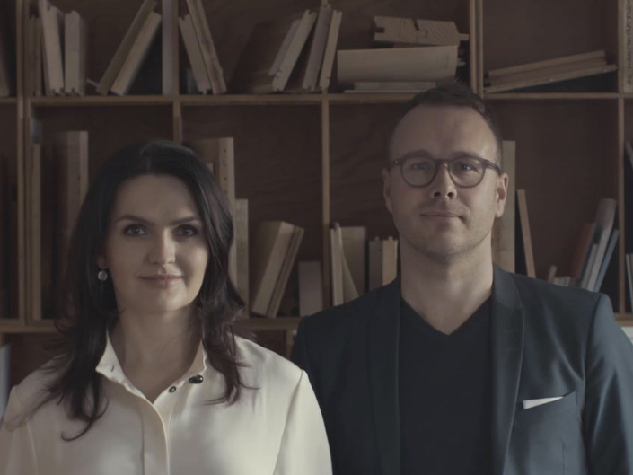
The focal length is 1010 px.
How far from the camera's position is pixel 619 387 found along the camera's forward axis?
1.99 metres

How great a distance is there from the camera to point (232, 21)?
301cm

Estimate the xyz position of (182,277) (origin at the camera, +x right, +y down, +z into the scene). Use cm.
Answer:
(-22, 6, 163)

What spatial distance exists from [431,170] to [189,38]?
992mm

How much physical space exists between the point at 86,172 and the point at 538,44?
1366 millimetres

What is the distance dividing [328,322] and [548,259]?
1.11 meters

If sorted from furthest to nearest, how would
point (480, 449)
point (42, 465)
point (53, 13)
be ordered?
point (53, 13) > point (480, 449) > point (42, 465)

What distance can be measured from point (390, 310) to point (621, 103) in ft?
3.64

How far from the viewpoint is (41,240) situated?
8.91ft

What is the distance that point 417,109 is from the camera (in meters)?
2.08

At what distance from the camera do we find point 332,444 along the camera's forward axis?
77.7 inches

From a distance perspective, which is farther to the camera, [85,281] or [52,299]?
[52,299]

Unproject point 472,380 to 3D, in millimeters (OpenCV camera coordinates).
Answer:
(309, 283, 1982)

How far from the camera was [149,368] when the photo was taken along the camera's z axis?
1.67 m

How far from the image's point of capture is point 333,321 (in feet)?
6.88

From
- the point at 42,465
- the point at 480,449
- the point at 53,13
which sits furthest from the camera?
the point at 53,13

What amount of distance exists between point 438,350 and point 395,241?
31.2 inches

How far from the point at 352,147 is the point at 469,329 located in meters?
1.08

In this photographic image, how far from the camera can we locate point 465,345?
6.59ft

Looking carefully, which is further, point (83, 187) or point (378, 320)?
point (83, 187)

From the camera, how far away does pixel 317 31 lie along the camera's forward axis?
271cm

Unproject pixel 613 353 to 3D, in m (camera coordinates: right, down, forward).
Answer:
(0.60, 0.23, 2.02)

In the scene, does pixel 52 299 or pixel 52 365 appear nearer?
pixel 52 365
